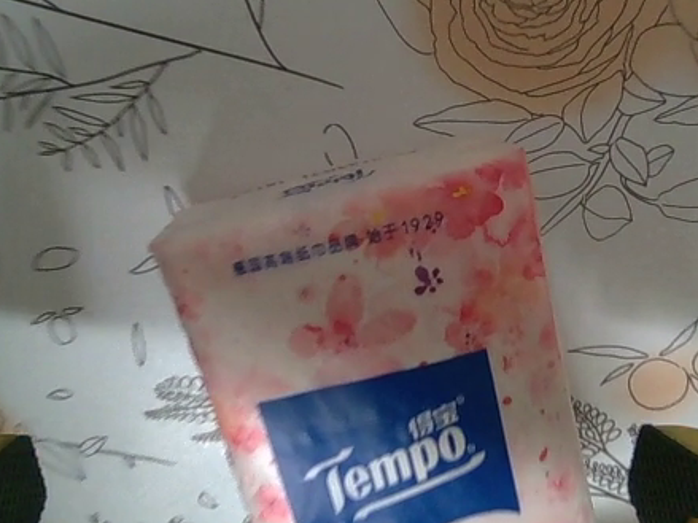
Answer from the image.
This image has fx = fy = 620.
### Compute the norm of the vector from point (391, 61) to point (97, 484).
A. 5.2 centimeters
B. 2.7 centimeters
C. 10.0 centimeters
C. 10.0 centimeters

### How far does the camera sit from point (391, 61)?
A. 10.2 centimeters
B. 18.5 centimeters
A. 10.2 centimeters

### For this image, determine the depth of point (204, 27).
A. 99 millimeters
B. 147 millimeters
A. 99 millimeters

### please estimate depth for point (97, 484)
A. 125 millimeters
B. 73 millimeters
A. 125 millimeters

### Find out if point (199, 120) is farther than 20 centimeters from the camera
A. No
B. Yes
A. No

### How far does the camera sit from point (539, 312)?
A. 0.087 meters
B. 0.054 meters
A. 0.087 meters

